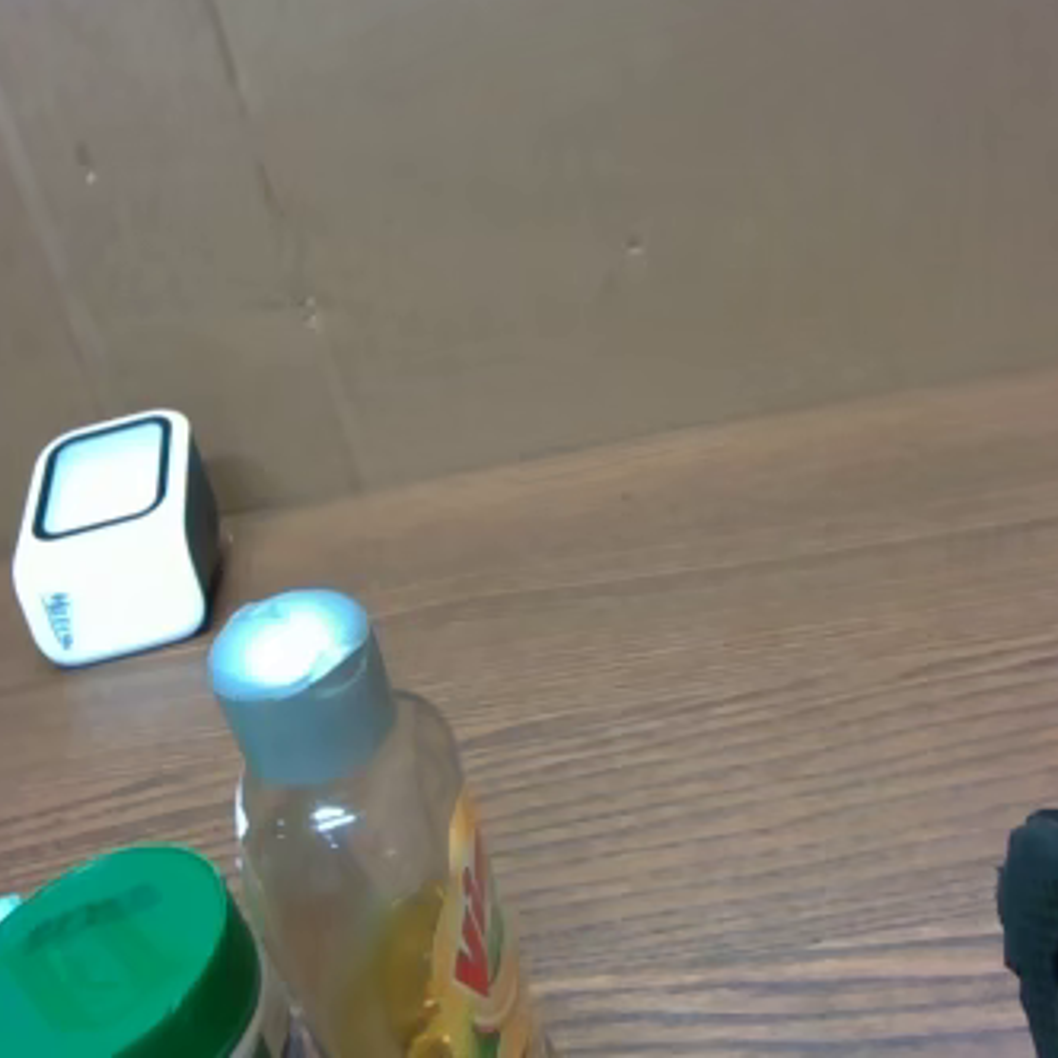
If the picture were rotated 270 degrees clockwise, would the silver cap at 297,664 appear above or below the green-lidded jar?
A: below
B: above

B

Scanning this photo from bottom to top, which do you reach first, the green-lidded jar or the silver cap at 297,664?
A: the green-lidded jar
B: the silver cap

A

If the silver cap at 297,664 is going to bump into the green-lidded jar by moving sideways, it has to move which way in the picture, right or left?
A: right
B: left

B

